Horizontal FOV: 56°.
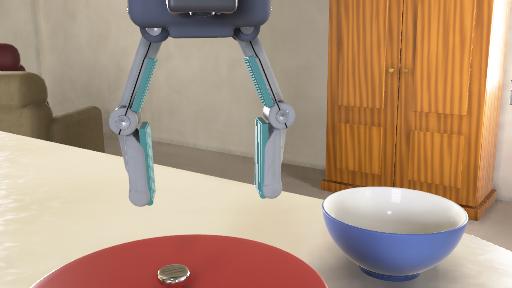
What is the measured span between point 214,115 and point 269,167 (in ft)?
15.789

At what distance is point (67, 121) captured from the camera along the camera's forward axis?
3.472 m

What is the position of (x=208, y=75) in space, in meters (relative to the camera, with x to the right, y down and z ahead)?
(-0.493, -0.711, 5.006)

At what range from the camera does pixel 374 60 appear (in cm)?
334.0

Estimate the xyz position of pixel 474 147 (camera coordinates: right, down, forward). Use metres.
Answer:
(1.386, 0.022, 3.058)

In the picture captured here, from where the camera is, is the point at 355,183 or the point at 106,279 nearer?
the point at 106,279

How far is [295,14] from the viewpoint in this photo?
4.263 metres

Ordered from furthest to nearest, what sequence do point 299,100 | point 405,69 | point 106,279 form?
1. point 299,100
2. point 405,69
3. point 106,279

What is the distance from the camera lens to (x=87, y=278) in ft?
1.074

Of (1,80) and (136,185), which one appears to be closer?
(136,185)

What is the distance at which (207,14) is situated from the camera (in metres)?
0.221

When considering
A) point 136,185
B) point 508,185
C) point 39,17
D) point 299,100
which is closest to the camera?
point 136,185

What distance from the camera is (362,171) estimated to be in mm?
3545

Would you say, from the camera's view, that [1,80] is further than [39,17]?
No

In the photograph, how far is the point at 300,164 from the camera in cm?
451.3

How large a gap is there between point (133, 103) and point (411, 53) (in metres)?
3.185

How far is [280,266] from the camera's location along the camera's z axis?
0.343 metres

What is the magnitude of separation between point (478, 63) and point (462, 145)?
0.522 meters

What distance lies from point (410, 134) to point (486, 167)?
1.814 ft

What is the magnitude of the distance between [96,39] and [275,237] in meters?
5.945

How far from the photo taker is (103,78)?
6075 mm

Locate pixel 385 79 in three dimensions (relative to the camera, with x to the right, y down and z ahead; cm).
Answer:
(89.4, -44.5, 332.9)

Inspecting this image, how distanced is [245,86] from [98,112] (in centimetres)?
145.5
